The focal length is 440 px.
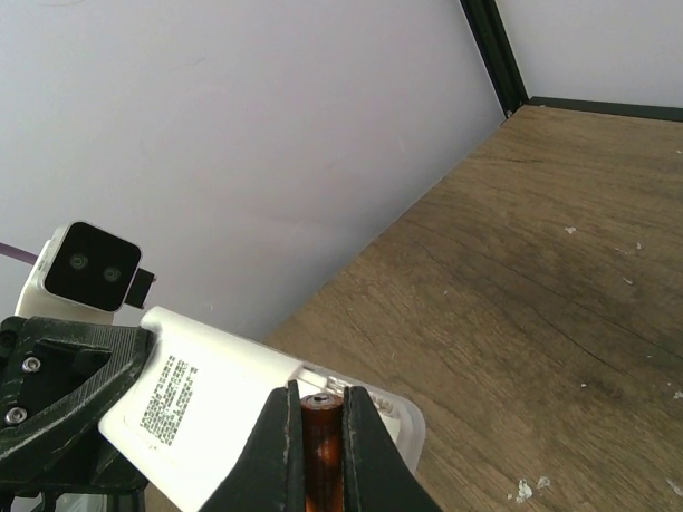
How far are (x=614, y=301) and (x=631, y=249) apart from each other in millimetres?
57

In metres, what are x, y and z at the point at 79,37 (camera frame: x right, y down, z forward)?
(-0.264, -0.221, 0.431)

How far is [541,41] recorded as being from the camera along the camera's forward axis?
0.57 m

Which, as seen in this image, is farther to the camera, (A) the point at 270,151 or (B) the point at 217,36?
(A) the point at 270,151

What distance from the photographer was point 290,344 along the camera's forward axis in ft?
1.79

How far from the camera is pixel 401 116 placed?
0.62m

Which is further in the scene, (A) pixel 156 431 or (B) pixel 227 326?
(B) pixel 227 326

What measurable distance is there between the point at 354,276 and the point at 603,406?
319 mm

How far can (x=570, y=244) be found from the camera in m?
0.42

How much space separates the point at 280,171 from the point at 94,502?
0.48m

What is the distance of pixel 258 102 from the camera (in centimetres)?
52.8

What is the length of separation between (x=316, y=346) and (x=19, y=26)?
442 mm

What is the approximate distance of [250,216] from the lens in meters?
0.58

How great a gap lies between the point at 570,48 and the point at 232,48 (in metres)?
0.41

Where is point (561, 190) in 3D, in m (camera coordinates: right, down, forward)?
(0.238, -0.071, 0.471)

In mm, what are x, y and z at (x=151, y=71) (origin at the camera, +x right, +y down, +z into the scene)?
(-208, -201, 469)

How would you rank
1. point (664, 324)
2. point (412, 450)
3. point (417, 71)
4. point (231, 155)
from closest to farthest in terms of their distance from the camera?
point (412, 450), point (664, 324), point (231, 155), point (417, 71)

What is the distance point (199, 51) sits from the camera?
48.1cm

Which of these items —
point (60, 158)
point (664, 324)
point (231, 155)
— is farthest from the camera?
point (231, 155)

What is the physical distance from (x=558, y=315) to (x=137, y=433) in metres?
0.34

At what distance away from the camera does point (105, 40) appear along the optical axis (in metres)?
0.44

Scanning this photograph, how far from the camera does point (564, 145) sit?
20.39 inches
